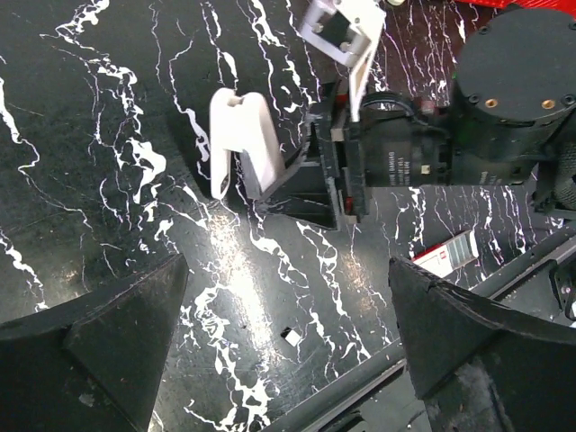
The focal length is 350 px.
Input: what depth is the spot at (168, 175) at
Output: 32.7 centimeters
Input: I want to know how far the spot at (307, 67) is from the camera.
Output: 39.6 centimeters
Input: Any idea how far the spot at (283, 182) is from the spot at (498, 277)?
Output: 42.4 centimeters
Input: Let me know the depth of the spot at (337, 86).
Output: 24.8 centimeters
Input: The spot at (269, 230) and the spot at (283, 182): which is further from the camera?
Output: the spot at (269, 230)
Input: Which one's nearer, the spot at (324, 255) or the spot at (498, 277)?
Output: the spot at (324, 255)
